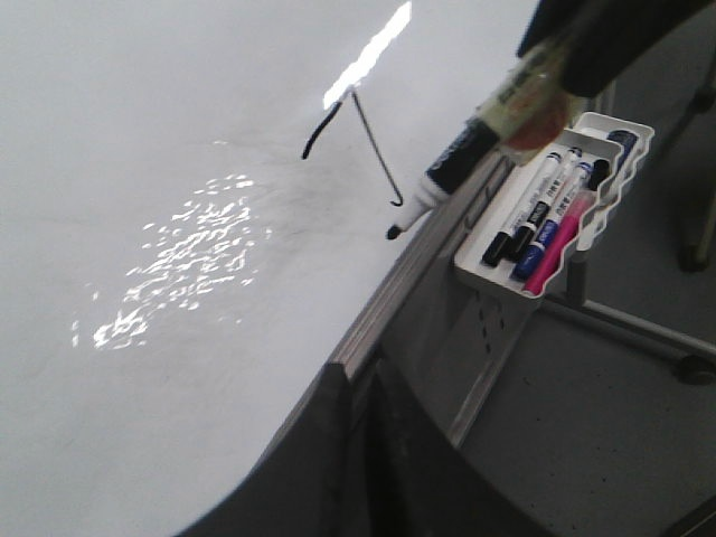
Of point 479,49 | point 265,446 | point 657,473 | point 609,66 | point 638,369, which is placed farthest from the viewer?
point 638,369

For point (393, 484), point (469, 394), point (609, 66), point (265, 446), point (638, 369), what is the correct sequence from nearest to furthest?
point (393, 484) < point (609, 66) < point (265, 446) < point (469, 394) < point (638, 369)

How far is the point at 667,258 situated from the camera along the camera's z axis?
120.7 cm

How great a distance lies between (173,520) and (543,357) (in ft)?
3.317

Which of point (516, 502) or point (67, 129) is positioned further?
point (516, 502)

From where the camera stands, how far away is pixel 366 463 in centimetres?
10.1

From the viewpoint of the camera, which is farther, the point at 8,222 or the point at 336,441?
the point at 8,222

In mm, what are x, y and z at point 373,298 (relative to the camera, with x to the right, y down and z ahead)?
(9, 31, 330)

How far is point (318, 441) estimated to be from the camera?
8.1 centimetres

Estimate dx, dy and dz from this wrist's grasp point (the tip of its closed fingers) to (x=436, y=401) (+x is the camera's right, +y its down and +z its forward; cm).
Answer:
(8.3, 13.2, 47.1)

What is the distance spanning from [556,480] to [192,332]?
931mm

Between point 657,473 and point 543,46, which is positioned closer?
point 543,46

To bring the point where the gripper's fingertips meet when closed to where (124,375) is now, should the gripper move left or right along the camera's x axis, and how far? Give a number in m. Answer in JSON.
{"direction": "left", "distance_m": 0.110}

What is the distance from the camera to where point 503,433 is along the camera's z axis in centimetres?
108.2

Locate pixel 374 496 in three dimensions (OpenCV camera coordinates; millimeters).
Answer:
(2, 40, 89)

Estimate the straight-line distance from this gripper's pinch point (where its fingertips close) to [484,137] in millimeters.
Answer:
121

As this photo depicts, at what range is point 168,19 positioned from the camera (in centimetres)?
28.9

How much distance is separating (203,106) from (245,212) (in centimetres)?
6.0

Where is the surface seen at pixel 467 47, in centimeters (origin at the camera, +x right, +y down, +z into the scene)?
(7.5, -13.8, 38.5)

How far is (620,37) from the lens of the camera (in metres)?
0.182

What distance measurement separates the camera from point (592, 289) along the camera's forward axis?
3.973 ft

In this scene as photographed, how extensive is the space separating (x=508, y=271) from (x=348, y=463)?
43.6 cm

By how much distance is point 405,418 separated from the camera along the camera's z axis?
88 millimetres

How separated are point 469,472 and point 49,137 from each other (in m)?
0.254

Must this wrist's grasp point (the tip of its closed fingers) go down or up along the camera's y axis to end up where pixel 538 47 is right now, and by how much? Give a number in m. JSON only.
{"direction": "up", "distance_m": 0.103}

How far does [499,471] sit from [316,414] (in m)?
1.068

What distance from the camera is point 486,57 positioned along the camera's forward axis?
392 mm
